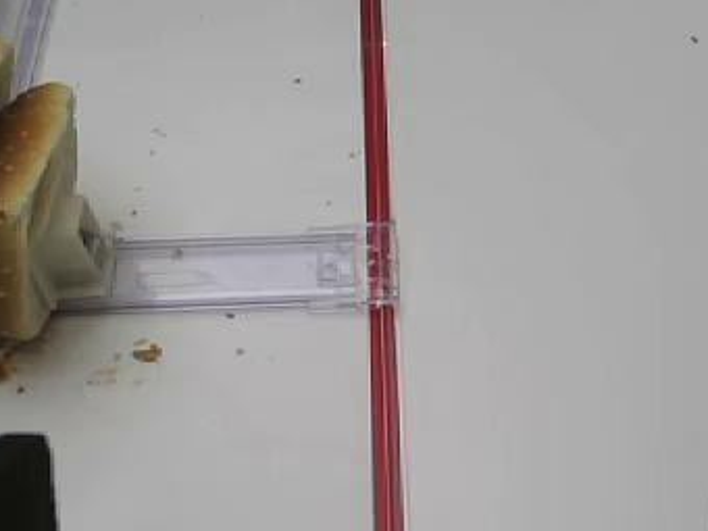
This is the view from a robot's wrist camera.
From the camera, how far is point column 40, row 196, in cm?
=> 34.2 centimetres.
From the camera, how far is point column 136, row 525, in cm?
=> 35.4 centimetres.
From the camera, how far is point column 327, row 238, in cm?
=> 42.0 centimetres.
From the camera, how far is point column 42, row 369, in cm?
=> 39.1 centimetres.
From the camera, how far is point column 375, row 194, in cm?
=> 43.3 centimetres.
From the camera, how far is point column 80, row 132, in cm?
=> 46.0 centimetres.
How far back from the lens is point column 94, row 96, in cm?
=> 47.3 centimetres.
